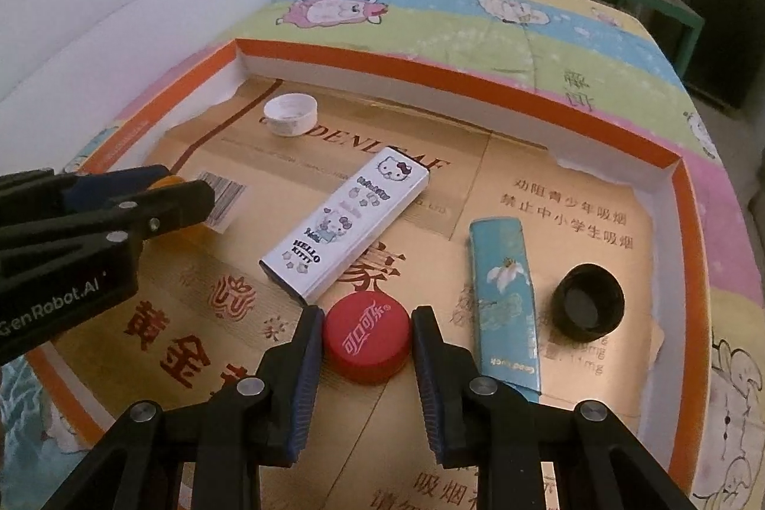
> Grasp planning: width of the white Hello Kitty box at (329, 240) in cm?
2.5 centimeters
> Could you figure out which of the white Hello Kitty box at (329, 240) and the red cap is farther away?
the white Hello Kitty box
> Q: distance between the teal box at (506, 325) and the white Hello Kitty box at (329, 240) in cm?
7.2 centimeters
> How far is the teal box at (506, 325) from where the picture was taken in cm?
11.6 centimeters
